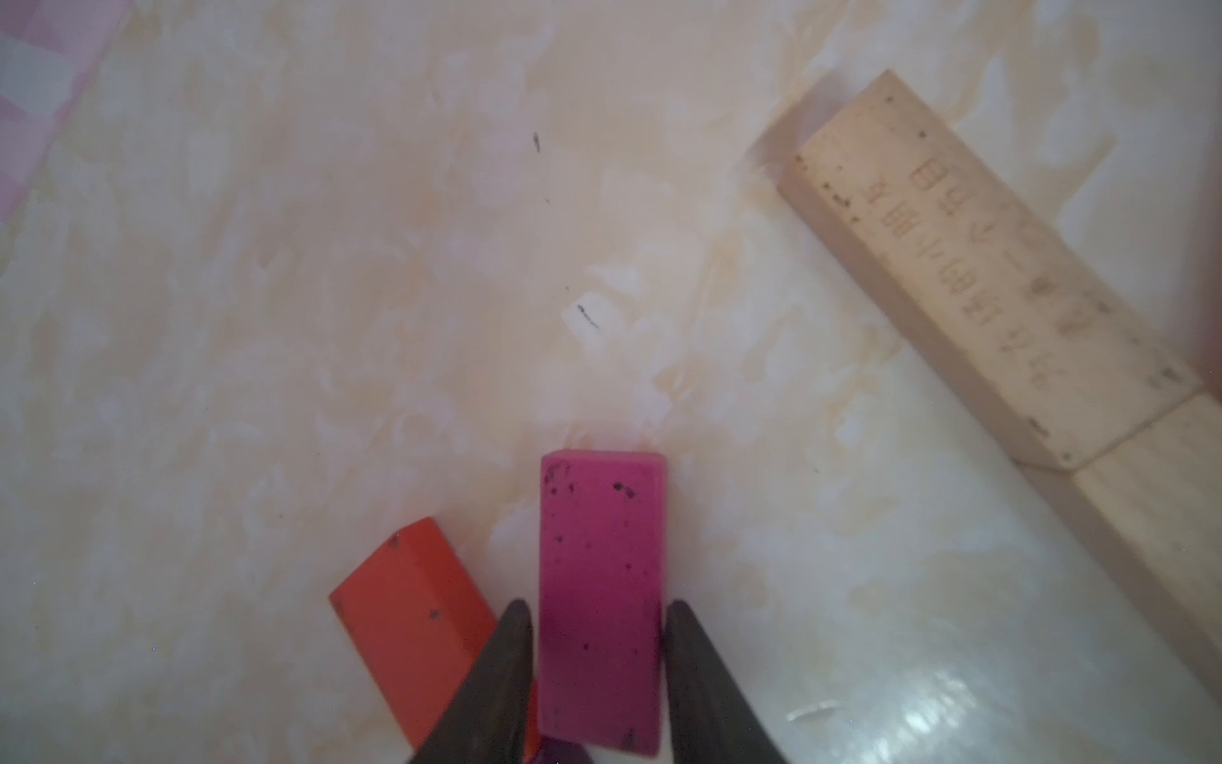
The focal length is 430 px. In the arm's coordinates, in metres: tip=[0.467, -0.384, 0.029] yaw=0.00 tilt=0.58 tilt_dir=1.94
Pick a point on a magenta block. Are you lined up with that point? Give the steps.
Magenta block: at (598, 529)
Spot straight below the gripper: (599, 617)
Gap right in the image ~ 0.000 m
Gap up in the image ~ 0.019 m
Image right, in the arm's axes = (cos(yaw), sin(yaw)) = (cos(0.00), sin(0.00)) = (1.000, 0.000)
Image up, in the arm's axes = (-sin(yaw), cos(yaw)) = (0.000, 1.000)
Move = gap right * image right + gap up * image up = 0.000 * (1.000, 0.000) + 0.019 * (0.000, 1.000) = (0.000, 0.019) m
Target = tip + move = (0.467, -0.384) + (0.000, 0.019) = (0.467, -0.365) m
Distance to move = sqrt(0.000**2 + 0.019**2) = 0.019 m
Lined up (within 0.02 m)? 0.019 < 0.02, so yes
